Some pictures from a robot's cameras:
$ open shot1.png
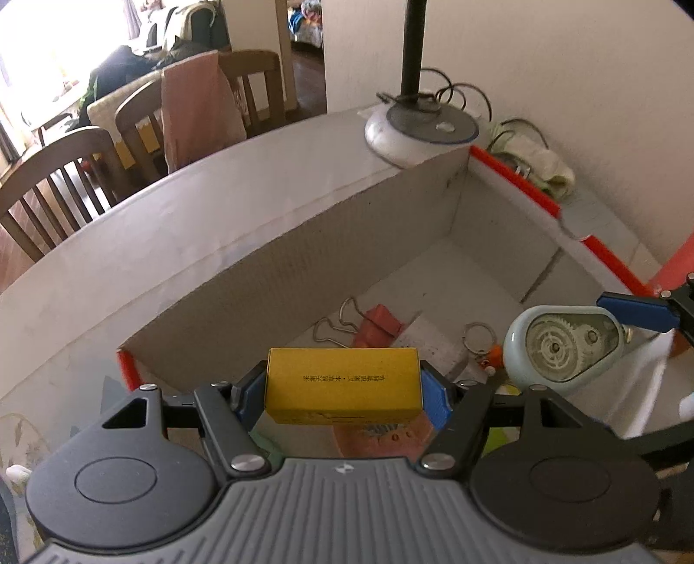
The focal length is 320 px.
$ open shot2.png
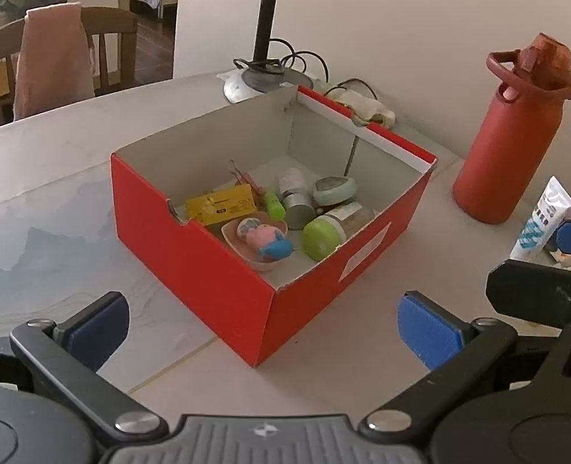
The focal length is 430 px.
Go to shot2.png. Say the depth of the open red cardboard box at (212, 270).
Roughly 12.8 inches from the viewpoint.

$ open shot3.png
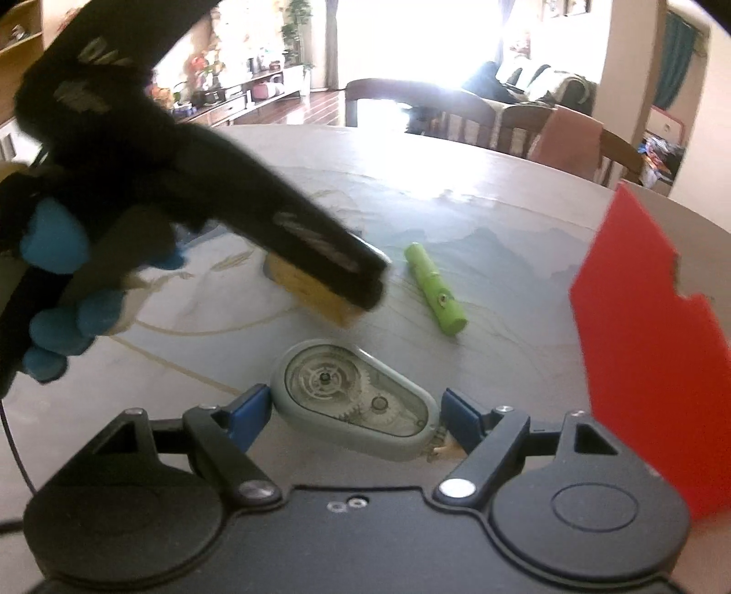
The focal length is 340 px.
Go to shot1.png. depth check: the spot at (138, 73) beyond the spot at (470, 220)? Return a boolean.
true

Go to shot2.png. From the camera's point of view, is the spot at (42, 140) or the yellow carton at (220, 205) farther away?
The spot at (42, 140), I'd say.

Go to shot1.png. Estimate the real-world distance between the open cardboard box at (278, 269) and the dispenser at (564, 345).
roughly 6.4 inches

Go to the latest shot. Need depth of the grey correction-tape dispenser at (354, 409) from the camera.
Roughly 4.9 inches from the viewpoint.

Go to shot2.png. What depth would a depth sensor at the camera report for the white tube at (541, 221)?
Close to 18.3 inches.

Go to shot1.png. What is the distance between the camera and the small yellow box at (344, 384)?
It's 4.8 inches away.

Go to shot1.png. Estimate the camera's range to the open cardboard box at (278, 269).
Looks like 7.3 inches.

